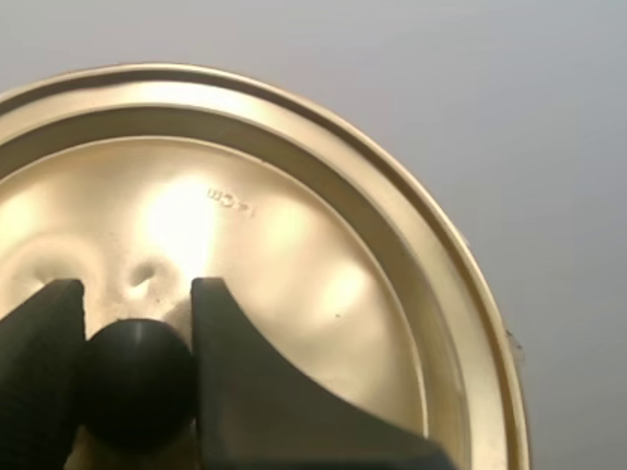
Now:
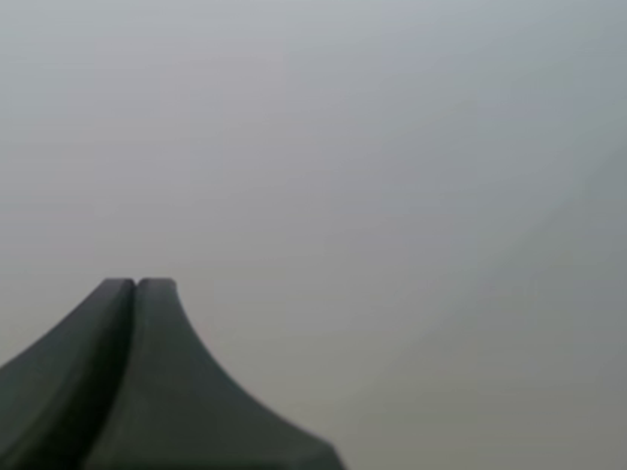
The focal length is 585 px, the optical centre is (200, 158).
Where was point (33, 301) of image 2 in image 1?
out of view
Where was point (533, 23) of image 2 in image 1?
out of view
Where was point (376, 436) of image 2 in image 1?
out of view
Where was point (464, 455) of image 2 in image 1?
out of view
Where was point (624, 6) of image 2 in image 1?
out of view
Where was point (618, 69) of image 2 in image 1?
out of view
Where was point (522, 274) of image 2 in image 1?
out of view
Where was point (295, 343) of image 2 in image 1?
out of view
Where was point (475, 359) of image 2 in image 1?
out of view
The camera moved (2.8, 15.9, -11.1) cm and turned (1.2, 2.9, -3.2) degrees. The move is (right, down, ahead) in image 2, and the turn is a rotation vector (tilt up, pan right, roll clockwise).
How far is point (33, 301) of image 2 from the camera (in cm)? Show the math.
Match in image 1: out of view, so can't triangulate
Depth by eye ~ 47.9 cm
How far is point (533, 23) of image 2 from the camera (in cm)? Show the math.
Match in image 1: out of view, so can't triangulate
Depth by eye ~ 49.6 cm
